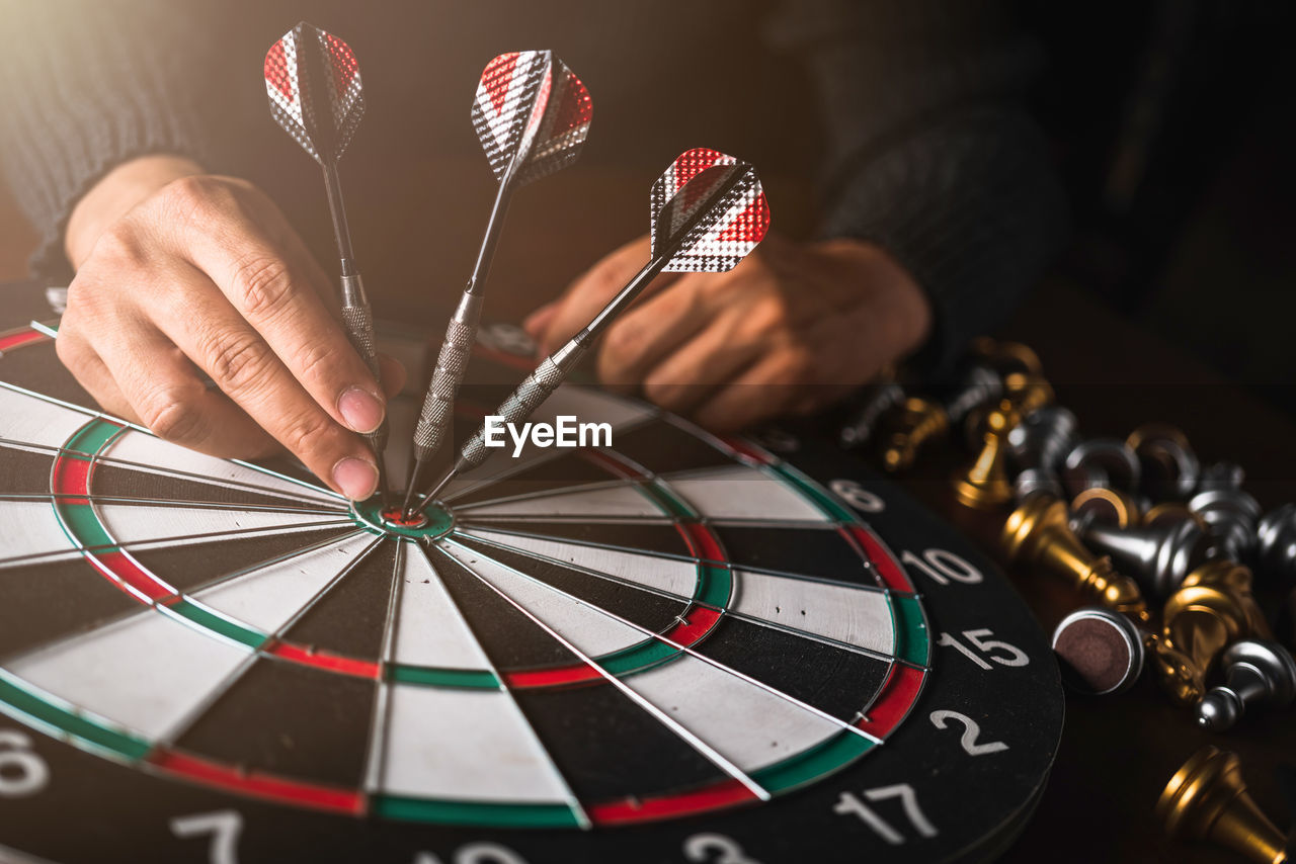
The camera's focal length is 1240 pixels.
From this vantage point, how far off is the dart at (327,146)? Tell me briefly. Looks like 38.4 cm.
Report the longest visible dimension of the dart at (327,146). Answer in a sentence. My estimate is 15.0 cm.
